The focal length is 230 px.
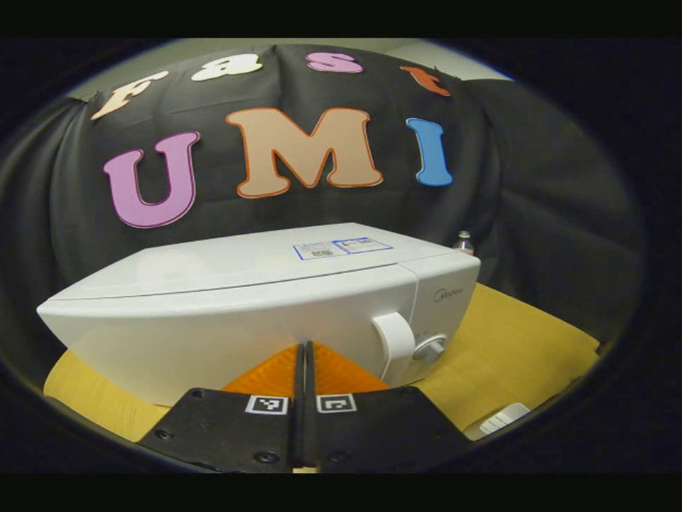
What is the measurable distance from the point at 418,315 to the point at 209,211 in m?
0.494

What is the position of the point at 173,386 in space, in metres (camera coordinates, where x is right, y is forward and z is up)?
(-0.129, 0.115, -0.122)

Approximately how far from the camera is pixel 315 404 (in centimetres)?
6.6

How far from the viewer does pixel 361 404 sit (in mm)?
66

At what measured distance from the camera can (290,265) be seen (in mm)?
167

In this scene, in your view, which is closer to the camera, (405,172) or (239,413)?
(239,413)

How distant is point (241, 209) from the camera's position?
0.478 metres

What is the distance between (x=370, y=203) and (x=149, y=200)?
56.6cm

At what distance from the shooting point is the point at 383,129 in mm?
523

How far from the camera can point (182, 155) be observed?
15.02 inches

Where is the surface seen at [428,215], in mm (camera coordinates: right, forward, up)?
(274, 661, 140)

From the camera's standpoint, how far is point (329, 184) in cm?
52.8

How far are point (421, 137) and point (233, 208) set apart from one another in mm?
579

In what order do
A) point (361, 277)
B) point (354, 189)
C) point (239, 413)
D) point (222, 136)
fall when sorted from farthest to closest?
point (354, 189) > point (222, 136) > point (361, 277) > point (239, 413)

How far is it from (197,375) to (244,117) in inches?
22.23

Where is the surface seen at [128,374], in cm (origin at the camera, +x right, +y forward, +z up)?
(-17.0, 9.8, -11.5)

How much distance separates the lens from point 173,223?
1.405 feet

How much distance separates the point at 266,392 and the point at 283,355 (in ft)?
0.120

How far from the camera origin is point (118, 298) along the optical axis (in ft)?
0.324

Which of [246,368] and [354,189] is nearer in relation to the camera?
[246,368]

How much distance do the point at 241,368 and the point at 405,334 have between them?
4.36 inches

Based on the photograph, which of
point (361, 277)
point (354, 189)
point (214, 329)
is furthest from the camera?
point (354, 189)

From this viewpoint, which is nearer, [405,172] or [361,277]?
[361,277]
